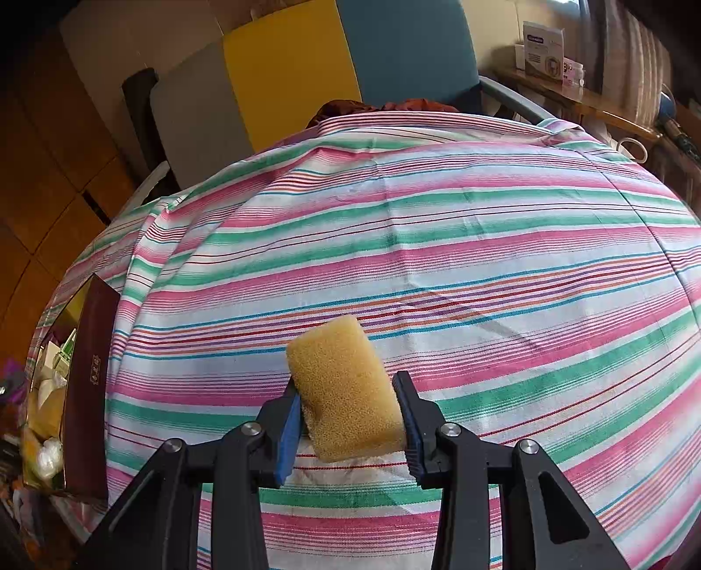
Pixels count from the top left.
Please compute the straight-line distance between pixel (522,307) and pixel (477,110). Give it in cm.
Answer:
82.6 cm
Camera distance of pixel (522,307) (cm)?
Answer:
16.5 cm
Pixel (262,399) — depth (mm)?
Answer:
170 mm
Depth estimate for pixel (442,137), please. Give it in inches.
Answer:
12.2 in
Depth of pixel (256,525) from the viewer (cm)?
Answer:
4.4 cm
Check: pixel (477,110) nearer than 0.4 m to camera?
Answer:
No
